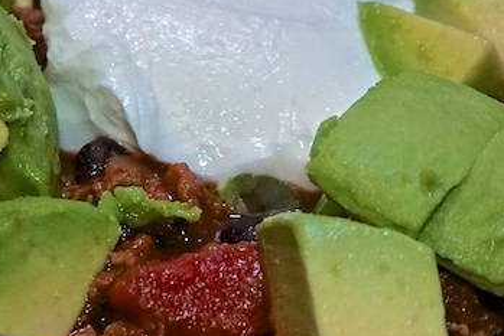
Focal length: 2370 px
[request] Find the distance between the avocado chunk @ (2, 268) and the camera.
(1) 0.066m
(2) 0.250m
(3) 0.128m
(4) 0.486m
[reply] 2
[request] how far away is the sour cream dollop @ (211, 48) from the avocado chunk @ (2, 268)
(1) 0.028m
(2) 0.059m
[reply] 2
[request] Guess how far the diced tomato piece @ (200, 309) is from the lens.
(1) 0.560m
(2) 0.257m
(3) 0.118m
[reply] 2
